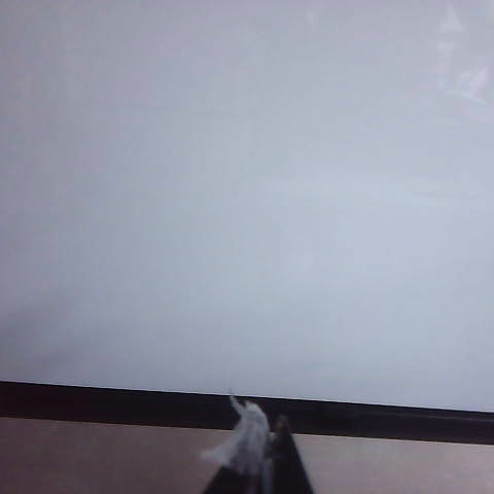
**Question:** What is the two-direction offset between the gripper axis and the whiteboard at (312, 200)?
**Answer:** 0.6 cm to the right; 6.4 cm down

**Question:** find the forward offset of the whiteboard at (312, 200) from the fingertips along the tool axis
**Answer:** 27.1 cm

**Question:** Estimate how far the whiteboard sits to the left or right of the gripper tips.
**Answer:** 0.6 cm to the right

